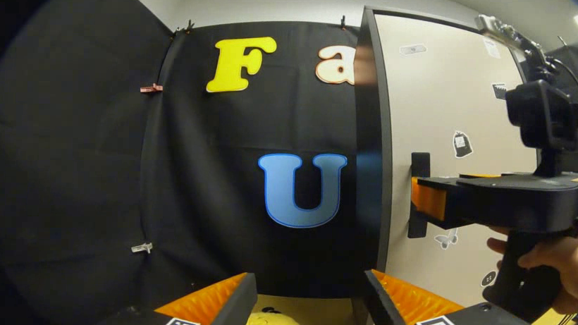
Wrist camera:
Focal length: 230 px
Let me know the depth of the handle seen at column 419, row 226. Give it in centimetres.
The distance from the camera to the handle seen at column 419, row 226 comes out to 30.0 cm.
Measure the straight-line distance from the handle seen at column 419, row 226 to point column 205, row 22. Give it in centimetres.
The straight-line distance between the handle seen at column 419, row 226 and point column 205, row 22 is 125.2 cm.
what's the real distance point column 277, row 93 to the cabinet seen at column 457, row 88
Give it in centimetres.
The vector from point column 277, row 93 to the cabinet seen at column 457, row 88 has a length of 63.6 cm.
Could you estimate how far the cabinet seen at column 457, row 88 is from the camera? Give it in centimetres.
The distance from the camera to the cabinet seen at column 457, row 88 comes out to 31.1 cm.
